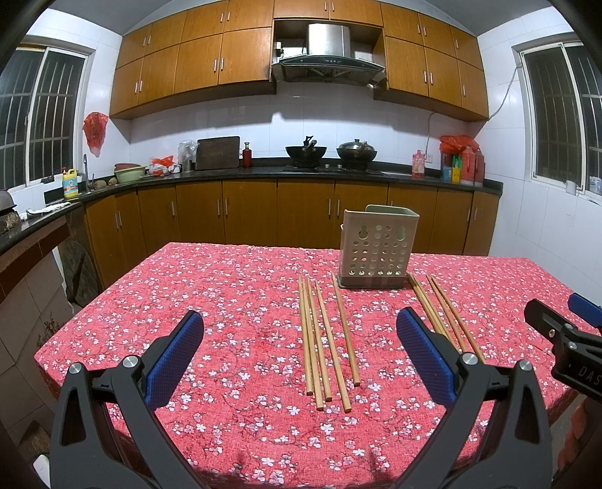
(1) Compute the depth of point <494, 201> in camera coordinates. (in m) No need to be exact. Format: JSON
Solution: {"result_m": 1.5}
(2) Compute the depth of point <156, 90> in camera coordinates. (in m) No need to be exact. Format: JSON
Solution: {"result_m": 1.4}
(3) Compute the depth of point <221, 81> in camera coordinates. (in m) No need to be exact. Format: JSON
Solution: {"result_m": 1.4}
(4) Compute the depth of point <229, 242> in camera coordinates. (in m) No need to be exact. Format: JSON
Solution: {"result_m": 1.6}
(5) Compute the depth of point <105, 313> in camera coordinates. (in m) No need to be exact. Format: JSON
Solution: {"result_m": 0.3}
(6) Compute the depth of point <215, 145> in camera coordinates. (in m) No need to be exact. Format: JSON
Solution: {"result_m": 1.9}
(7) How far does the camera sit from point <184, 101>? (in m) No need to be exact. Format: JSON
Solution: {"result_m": 1.6}
